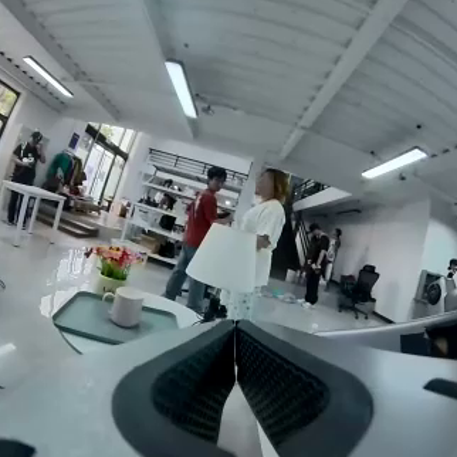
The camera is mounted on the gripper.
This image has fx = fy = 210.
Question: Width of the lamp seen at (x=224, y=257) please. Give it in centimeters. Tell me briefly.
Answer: The span of the lamp seen at (x=224, y=257) from edge to edge is 16.7 cm.

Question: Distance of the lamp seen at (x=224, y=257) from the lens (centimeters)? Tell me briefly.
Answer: The lamp seen at (x=224, y=257) is at a depth of 59.0 cm.

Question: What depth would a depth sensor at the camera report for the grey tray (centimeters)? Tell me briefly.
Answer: The grey tray lies at roughly 48.7 cm from the camera.

